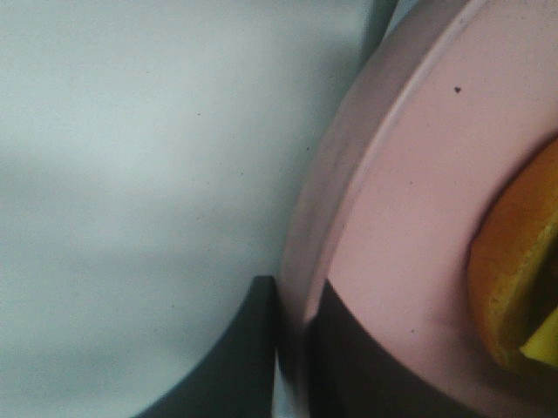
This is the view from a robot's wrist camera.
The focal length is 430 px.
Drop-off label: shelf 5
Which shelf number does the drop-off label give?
The label says shelf 5.

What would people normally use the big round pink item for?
Holding or serving food

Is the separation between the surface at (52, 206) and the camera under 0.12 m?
No.

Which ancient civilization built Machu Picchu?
The Inca

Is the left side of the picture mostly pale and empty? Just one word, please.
Yes

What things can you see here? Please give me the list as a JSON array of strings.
["pink plate", "rounded orange object", "yellow piece", "black gripper fingers", "pale surface"]

